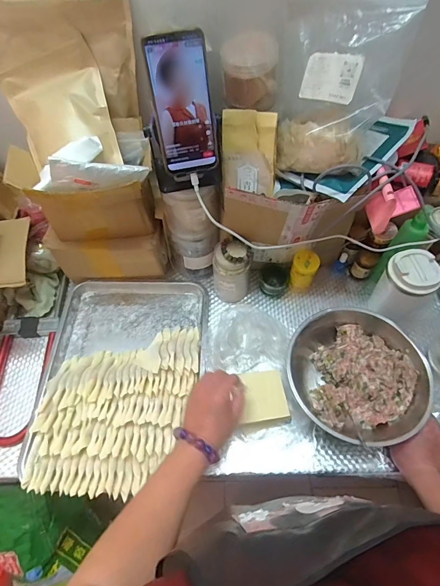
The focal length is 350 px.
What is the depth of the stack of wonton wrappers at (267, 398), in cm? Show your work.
Edges: (265, 370), (265, 426)
Actual size ≈ 9.8 cm
Apparent size = 426 − 370 = 56 px
Depth = focal length × actual size ÷ apparent size = 350 × 9.8 ÷ 56 = 61.3 cm
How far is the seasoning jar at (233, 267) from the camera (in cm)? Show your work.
Edges: (232, 239), (229, 303)
Actual size ≈ 12.9 cm
Apparent size = √((232 − 229)² + (303 − 239)²) = 64 px
Depth = focal length × actual size ÷ apparent size = 350 × 12.9 ÷ 64 = 70.5 cm
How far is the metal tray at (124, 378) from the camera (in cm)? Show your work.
Edges: (156, 282), (90, 497)
Actual size ≈ 42.1 cm
Apparent size = √((156 − 90)² + (497 − 282)²) = 225 px
Depth = focal length × actual size ÷ apparent size = 350 × 42.1 ÷ 225 = 65.5 cm
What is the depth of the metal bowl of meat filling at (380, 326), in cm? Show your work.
Edges: (287, 376), (433, 376)
Actual size ≈ 26.1 cm
Apparent size = 433 − 287 = 146 px
Depth = focal length × actual size ÷ apparent size = 350 × 26.1 ÷ 146 = 62.6 cm
